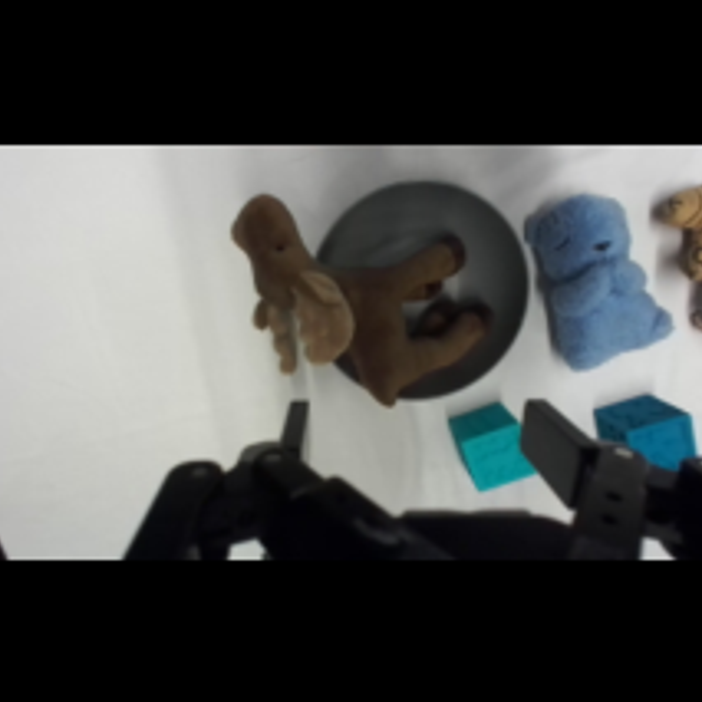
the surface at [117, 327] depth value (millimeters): 386
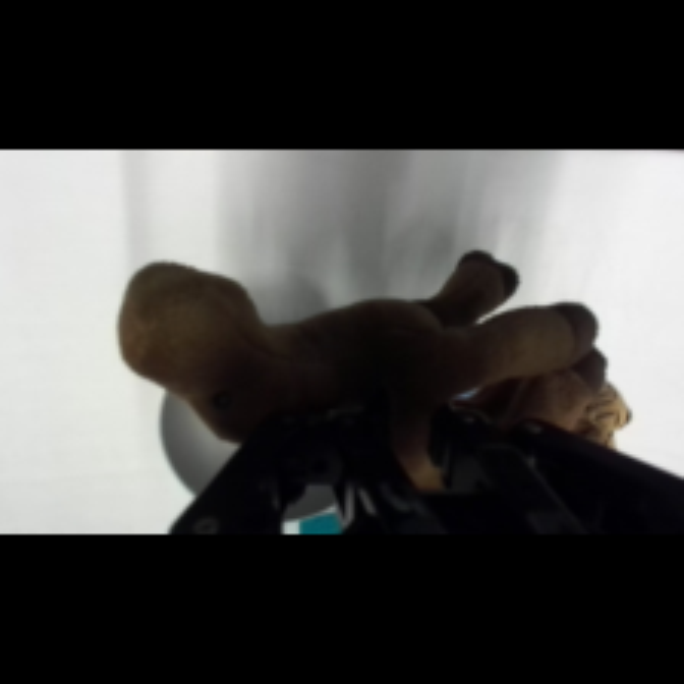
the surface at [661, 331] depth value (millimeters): 358
